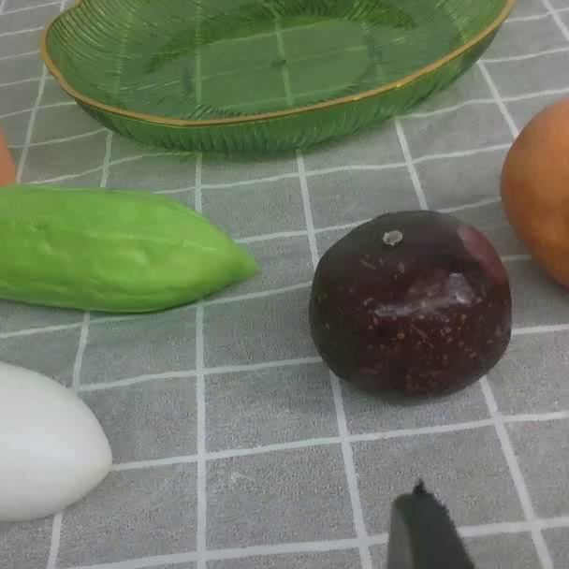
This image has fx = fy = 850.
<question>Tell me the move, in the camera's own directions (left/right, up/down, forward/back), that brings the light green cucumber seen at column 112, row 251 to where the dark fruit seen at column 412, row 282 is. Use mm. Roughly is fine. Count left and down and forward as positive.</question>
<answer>(-95, +16, -59)</answer>
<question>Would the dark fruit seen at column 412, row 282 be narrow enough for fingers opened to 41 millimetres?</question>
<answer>no</answer>
